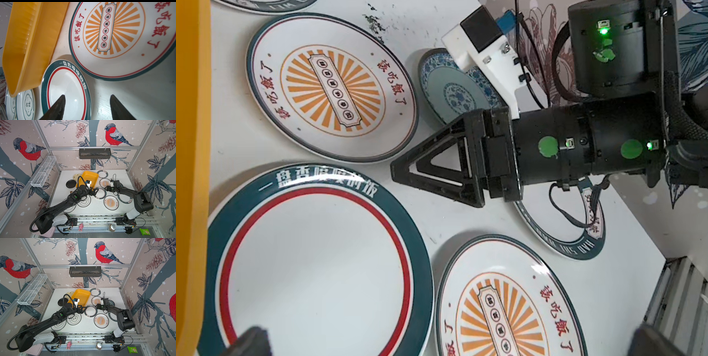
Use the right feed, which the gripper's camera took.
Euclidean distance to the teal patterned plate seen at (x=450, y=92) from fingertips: 42.6 cm
